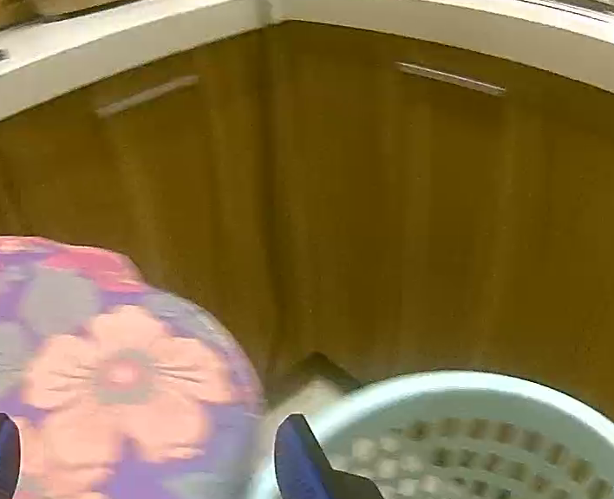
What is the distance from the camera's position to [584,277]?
581mm

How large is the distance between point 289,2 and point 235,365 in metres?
0.58

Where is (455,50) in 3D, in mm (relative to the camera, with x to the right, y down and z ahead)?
(184, -227, 578)

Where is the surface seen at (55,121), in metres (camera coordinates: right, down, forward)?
(-0.282, -0.155, 0.557)

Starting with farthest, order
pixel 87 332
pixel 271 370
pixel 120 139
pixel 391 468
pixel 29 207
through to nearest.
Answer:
pixel 271 370
pixel 120 139
pixel 29 207
pixel 391 468
pixel 87 332

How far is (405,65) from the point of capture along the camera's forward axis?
640mm

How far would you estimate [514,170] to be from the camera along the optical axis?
0.60 metres

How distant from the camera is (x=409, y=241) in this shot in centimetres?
78.8

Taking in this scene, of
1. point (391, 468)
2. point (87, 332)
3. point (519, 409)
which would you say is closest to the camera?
point (87, 332)

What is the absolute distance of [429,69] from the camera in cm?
61.8

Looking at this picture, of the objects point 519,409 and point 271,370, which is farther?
point 271,370

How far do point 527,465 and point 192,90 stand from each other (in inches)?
22.94

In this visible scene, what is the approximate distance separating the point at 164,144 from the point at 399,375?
0.57 m

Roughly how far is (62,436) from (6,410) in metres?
0.04

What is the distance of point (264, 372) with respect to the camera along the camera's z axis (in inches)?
40.19

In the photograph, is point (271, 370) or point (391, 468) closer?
point (391, 468)

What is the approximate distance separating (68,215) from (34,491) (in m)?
0.47

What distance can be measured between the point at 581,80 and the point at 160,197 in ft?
1.80

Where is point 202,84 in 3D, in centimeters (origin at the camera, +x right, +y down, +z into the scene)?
(-13.0, -22.2, 68.3)

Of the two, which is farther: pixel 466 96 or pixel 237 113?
pixel 237 113

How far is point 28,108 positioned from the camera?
522 mm

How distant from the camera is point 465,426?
0.34 m

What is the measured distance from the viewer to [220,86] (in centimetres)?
70.6
